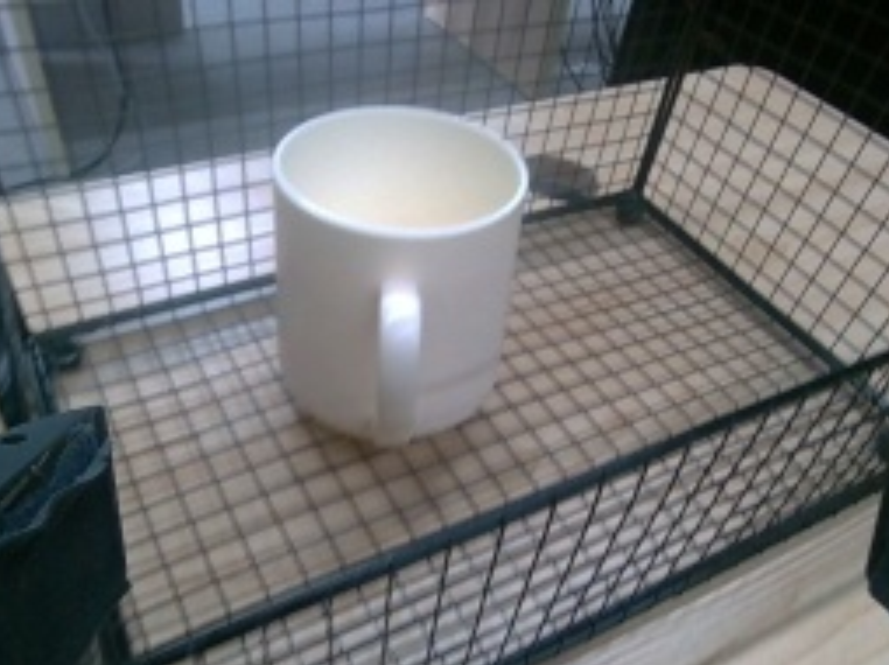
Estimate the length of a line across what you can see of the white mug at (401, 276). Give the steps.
True span ≈ 7.4 cm
Edge pixels: (278, 276), (512, 276)
Span in pixels = 512 - 278 = 234 px
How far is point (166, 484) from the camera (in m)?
0.27
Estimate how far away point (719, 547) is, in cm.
27.9
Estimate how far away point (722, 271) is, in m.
0.39
